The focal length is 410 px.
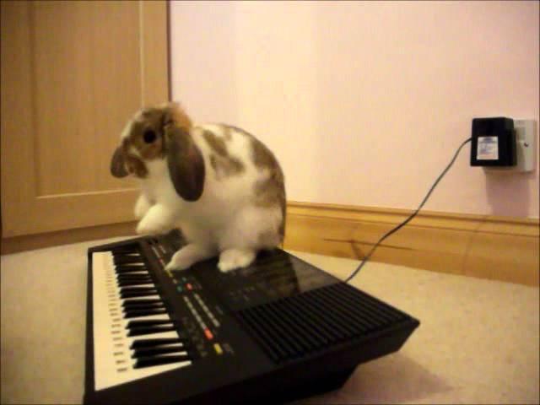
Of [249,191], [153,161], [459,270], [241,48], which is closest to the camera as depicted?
[153,161]

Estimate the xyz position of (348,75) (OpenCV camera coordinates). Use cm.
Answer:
(19, -31, 99)

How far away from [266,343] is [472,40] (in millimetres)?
779

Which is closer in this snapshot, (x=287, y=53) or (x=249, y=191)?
(x=249, y=191)

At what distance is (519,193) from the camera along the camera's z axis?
822mm

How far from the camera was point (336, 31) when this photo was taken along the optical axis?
1.01 metres

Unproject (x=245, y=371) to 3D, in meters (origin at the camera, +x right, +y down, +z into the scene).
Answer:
(-0.02, 0.14, 0.33)

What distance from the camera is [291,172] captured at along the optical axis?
959 millimetres

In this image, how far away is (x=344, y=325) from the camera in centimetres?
39

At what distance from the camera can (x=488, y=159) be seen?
82cm

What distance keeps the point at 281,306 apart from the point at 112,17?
0.59m

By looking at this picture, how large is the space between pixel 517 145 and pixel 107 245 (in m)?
0.77

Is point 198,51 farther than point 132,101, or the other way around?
point 198,51

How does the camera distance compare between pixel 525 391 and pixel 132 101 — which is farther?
pixel 132 101

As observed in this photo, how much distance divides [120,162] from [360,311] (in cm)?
29

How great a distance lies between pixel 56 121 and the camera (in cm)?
57

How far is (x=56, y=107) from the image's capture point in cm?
55

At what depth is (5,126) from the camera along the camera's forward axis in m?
0.64

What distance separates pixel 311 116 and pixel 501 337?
0.66m

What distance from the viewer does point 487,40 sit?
816mm

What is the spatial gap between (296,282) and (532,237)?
558 millimetres

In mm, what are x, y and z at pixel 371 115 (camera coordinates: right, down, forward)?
(242, -208, 970)

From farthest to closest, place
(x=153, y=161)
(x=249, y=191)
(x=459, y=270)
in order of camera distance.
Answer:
(x=459, y=270) > (x=249, y=191) > (x=153, y=161)
